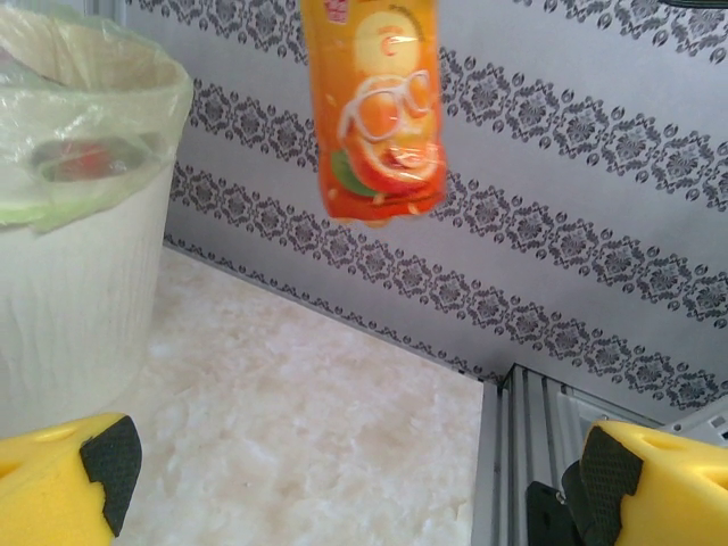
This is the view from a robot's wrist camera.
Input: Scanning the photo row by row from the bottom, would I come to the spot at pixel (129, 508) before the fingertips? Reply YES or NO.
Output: YES
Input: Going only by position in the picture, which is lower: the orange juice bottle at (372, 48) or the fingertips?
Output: the fingertips
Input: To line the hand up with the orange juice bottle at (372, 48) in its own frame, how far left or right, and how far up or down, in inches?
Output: 0.2in to the right and 3.0in up
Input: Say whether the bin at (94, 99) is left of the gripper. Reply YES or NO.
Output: YES
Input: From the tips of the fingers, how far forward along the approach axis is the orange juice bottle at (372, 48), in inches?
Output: 5.5in
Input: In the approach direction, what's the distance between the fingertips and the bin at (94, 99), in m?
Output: 0.198m
